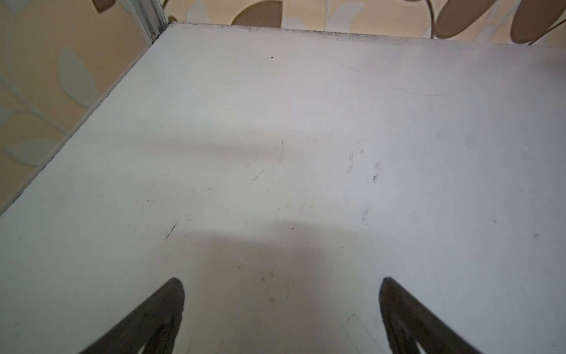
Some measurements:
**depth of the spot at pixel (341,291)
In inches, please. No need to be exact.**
Looks like 5 in.

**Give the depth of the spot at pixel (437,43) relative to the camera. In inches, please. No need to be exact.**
It's about 13 in away.

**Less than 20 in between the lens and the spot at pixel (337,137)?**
Yes

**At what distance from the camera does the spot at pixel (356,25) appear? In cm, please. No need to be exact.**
Its depth is about 35 cm.

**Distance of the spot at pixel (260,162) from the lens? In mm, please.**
The depth is 192 mm.

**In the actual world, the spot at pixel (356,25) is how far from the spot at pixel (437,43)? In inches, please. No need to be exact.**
Approximately 5 in.

